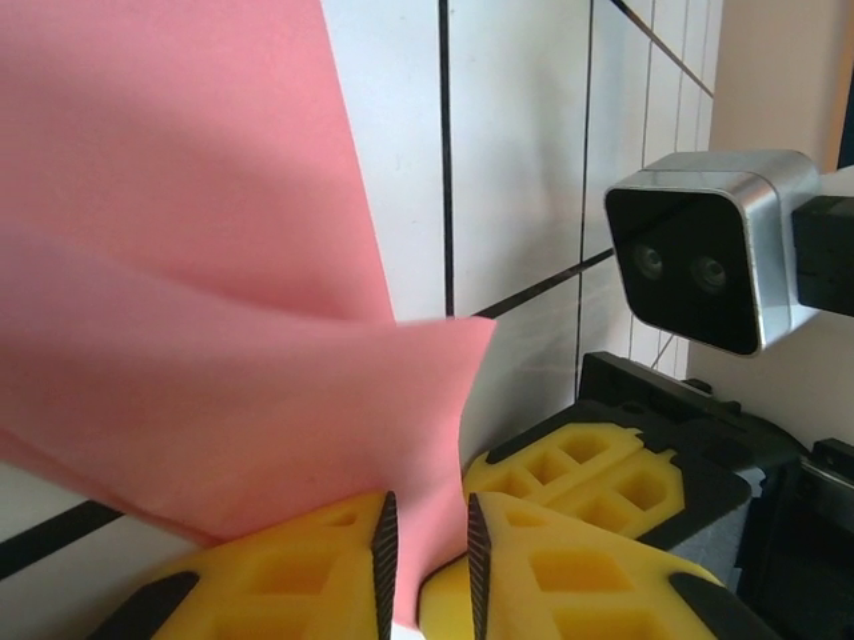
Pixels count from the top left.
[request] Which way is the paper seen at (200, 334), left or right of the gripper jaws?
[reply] Left
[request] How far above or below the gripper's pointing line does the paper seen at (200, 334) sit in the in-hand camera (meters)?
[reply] Up: 0.040 m
